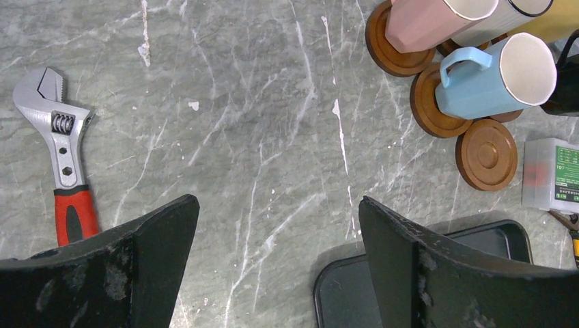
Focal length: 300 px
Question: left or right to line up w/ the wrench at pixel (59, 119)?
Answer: left

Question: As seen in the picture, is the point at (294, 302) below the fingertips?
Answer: yes

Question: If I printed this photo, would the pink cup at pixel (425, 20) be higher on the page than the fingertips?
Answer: yes

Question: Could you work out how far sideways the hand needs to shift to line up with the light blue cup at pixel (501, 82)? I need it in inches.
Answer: right by 9.1 inches

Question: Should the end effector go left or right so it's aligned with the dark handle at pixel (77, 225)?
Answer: left

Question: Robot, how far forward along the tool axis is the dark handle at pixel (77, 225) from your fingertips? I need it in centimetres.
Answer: about 5.3 centimetres

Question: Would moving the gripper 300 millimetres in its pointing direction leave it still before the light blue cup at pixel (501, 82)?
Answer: no

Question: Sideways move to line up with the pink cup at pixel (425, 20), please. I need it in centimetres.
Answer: right by 15.7 centimetres

